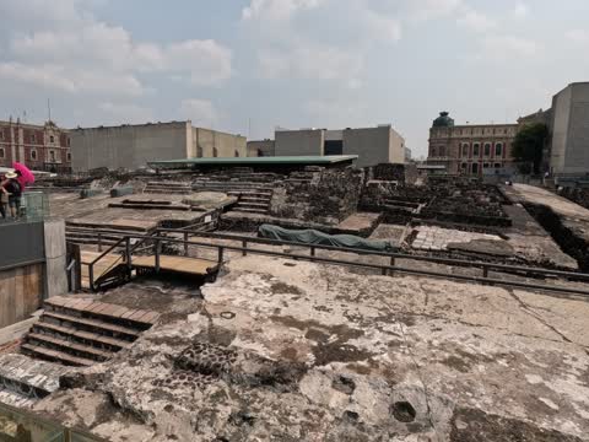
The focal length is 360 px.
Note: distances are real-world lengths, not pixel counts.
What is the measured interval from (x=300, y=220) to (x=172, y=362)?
1076cm

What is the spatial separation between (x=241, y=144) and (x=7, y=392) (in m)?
55.8

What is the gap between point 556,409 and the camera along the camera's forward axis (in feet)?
9.74

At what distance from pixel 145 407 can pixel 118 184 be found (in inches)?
917

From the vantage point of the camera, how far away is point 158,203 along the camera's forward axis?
50.7ft

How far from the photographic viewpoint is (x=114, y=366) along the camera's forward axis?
332cm

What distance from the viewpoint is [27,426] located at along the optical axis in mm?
1677

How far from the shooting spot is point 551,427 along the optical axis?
2767mm

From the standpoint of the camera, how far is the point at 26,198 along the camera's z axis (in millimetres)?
8135

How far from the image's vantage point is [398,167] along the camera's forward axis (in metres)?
25.9

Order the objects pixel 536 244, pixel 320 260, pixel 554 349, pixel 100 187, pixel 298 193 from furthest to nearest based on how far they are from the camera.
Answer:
pixel 100 187 → pixel 298 193 → pixel 536 244 → pixel 320 260 → pixel 554 349

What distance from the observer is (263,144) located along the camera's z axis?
59.8 metres

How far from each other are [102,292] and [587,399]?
7.91 metres

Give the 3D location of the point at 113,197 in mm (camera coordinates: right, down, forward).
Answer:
(-9751, -1290, 18767)

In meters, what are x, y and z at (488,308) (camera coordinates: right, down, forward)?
(2.47, 1.12, 4.81)

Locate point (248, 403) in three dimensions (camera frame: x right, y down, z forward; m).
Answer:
(-0.38, 1.48, 2.92)

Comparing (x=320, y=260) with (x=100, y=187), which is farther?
(x=100, y=187)

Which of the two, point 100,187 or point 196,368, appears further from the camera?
point 100,187

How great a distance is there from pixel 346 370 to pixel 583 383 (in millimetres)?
2022

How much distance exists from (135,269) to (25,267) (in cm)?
278

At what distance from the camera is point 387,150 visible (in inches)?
1740

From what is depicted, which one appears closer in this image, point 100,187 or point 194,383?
point 194,383

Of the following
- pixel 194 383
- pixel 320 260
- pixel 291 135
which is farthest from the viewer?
pixel 291 135
